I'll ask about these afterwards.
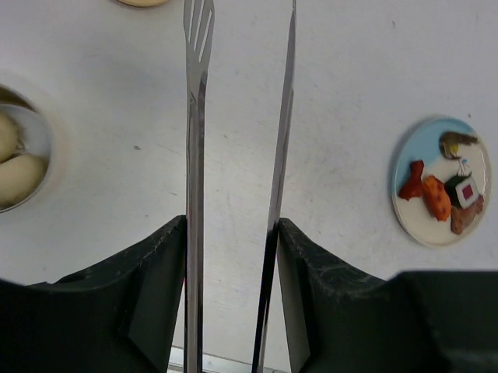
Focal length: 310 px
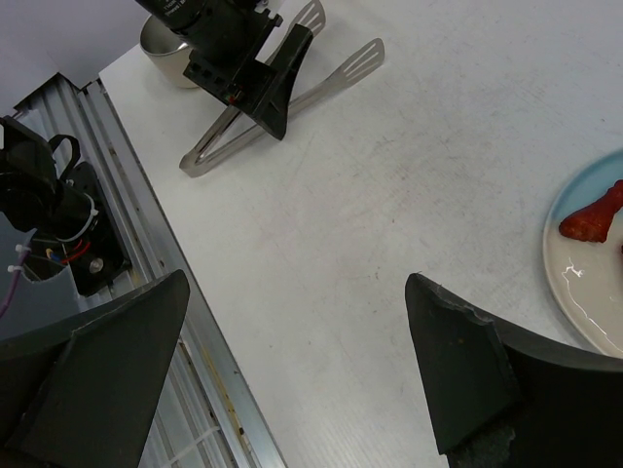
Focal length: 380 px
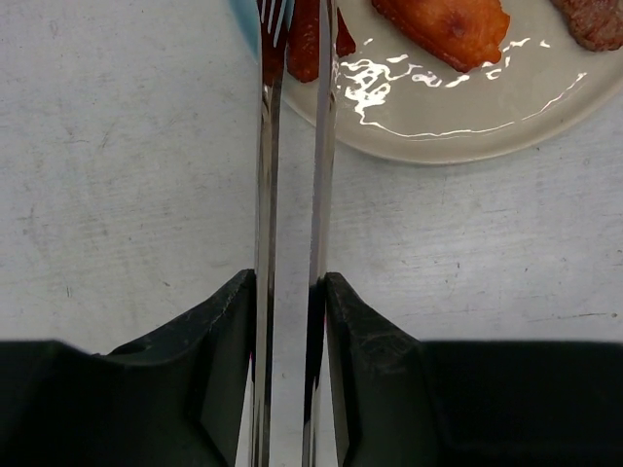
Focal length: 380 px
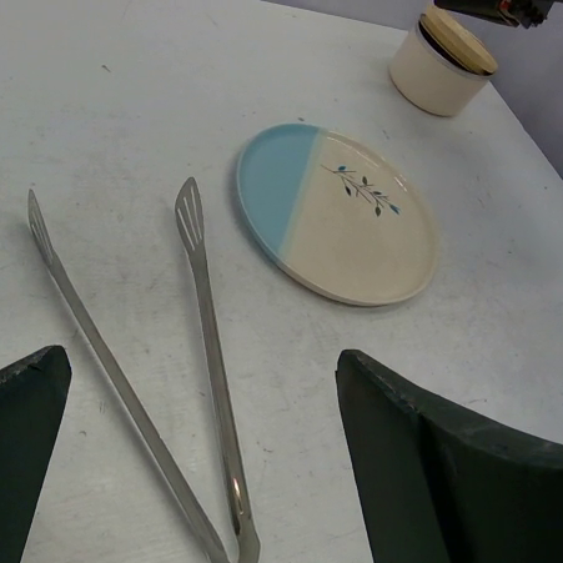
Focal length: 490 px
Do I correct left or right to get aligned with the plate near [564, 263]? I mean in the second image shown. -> right
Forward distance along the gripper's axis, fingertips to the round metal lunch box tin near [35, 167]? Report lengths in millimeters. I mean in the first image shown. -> 117 millimeters along the approach axis.
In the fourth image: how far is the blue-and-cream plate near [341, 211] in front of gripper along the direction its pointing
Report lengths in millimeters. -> About 276 millimeters along the axis.
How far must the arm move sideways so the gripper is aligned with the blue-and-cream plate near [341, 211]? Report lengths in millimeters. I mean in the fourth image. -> Around 119 millimeters to the right.
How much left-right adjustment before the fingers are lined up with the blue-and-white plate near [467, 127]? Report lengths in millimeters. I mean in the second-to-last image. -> Best guess: 83 millimeters to the right.
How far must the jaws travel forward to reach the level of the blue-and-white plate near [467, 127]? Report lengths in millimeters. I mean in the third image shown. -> 76 millimeters forward.
